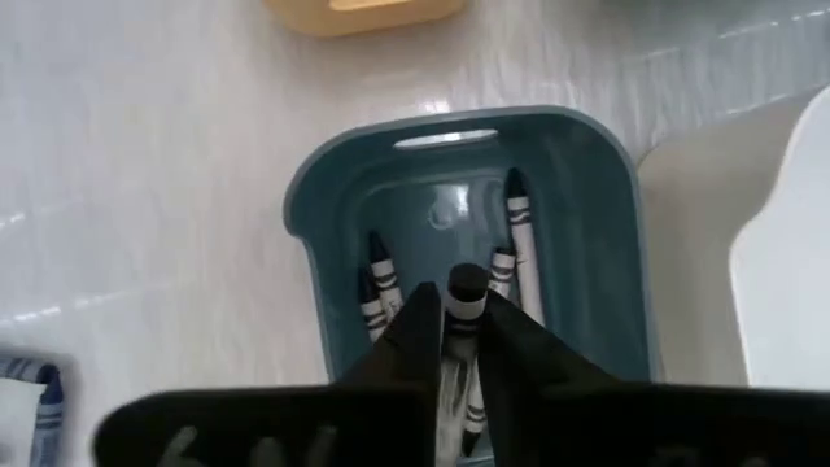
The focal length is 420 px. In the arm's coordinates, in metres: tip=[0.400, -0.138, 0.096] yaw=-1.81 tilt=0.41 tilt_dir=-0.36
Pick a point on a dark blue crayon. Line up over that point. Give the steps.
Dark blue crayon: pixel (466, 288)
Going straight down, the gripper lands at: (434, 284)
Offset right in the picture ≈ -0.002 m
Offset up in the picture ≈ 0.007 m
Picture right, in the arm's axes = (cos(yaw), sin(yaw)) = (cos(-1.81), sin(-1.81)) = (-0.237, -0.972)
Picture up, in the arm's axes = (-sin(yaw), cos(yaw)) = (0.972, -0.237)
Move = offset right × picture right + offset up × picture up = -0.002 × (-0.237, -0.972) + 0.007 × (0.972, -0.237) = (0.007, 0.000) m
New position = tip + move = (0.400, -0.138) + (0.007, 0.000) = (0.407, -0.138) m
Distance to move = √(0.007² + 0.000²) = 0.007 m
Lined up already (within 0.02 m)? 0.007 < 0.02, so yes
